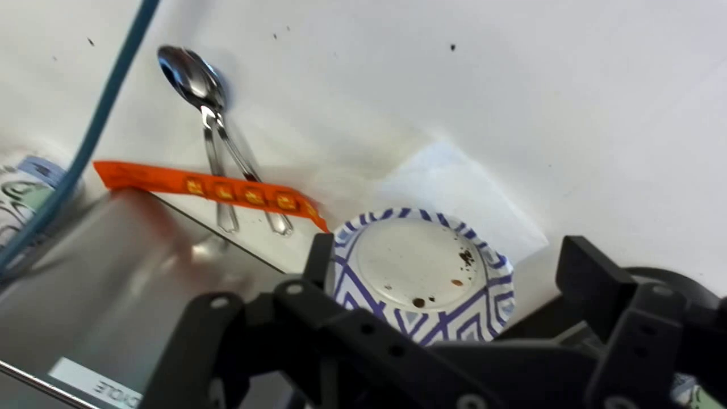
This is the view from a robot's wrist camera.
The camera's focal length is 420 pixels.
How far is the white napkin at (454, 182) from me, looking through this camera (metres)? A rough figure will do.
approximately 0.30m
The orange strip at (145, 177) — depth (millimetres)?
approximately 358mm
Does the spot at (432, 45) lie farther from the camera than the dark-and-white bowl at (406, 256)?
no
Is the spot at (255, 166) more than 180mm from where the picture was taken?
yes
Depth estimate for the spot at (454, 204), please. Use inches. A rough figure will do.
approximately 12in
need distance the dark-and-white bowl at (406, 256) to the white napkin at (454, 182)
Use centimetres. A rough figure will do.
approximately 8cm
